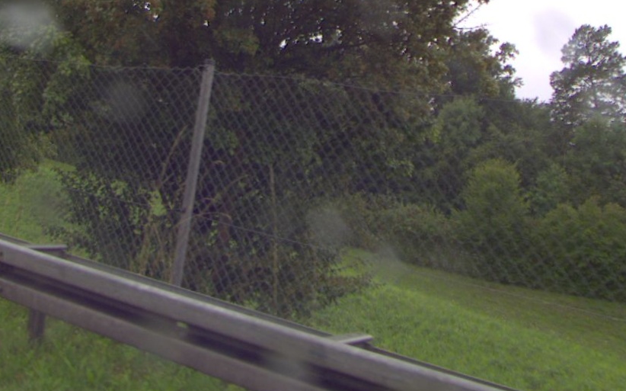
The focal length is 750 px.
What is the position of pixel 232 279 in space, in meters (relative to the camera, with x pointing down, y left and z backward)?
(1.08, 1.09, -10.18)

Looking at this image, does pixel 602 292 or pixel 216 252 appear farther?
pixel 602 292

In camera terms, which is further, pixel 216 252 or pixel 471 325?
pixel 471 325

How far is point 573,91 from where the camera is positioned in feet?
232

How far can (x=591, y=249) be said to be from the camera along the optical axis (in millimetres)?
39060

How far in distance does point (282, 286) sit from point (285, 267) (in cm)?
25

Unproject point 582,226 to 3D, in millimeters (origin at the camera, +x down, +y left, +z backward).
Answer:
(1472, -13586, -39726)

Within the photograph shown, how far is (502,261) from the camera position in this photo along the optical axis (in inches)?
1658

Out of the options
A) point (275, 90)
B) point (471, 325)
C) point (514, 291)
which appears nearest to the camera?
point (275, 90)

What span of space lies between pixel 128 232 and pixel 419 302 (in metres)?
24.2

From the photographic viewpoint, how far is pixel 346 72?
30.9 feet

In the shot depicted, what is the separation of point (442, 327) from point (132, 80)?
23905 millimetres

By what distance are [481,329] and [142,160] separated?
73.1 feet

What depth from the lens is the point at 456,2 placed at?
9.16 meters

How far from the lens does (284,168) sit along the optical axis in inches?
419

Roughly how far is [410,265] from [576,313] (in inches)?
364

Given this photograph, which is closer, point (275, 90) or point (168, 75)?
point (168, 75)

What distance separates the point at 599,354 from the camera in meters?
31.3

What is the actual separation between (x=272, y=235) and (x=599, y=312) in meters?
30.8

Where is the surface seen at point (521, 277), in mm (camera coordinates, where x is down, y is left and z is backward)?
(4124, -11036, -41641)

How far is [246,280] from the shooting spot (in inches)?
397

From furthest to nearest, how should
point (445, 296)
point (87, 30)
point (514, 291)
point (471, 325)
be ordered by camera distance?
point (514, 291) → point (445, 296) → point (471, 325) → point (87, 30)

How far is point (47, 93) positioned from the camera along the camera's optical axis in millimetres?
7494
